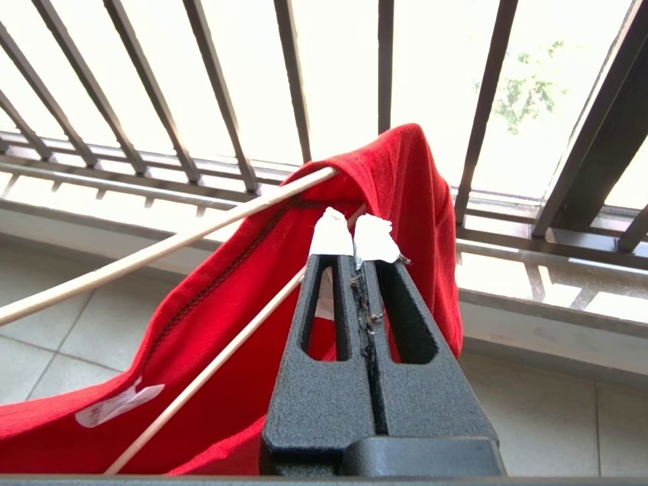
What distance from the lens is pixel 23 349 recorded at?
43.24 inches

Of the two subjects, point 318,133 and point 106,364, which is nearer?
point 318,133

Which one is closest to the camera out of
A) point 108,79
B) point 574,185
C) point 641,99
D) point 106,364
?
point 641,99

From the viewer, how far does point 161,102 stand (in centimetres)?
73.2

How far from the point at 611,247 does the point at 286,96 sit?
0.57m

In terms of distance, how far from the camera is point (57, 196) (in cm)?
99.2

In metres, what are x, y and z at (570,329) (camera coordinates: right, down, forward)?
(0.436, 0.154, 0.782)

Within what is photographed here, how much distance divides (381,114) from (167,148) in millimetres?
502

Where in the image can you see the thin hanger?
[102, 274]

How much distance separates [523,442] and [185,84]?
91.6 cm

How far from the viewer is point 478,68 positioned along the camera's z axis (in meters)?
0.58

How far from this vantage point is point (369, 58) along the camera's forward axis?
61.0 cm

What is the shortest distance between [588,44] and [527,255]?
13.30 inches

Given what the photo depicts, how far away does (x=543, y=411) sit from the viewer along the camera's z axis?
2.882ft

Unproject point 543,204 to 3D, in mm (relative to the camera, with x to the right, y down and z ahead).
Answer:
(340, -60, 685)

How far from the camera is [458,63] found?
22.93 inches

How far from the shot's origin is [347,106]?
0.69 m

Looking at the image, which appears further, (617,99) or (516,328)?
(516,328)
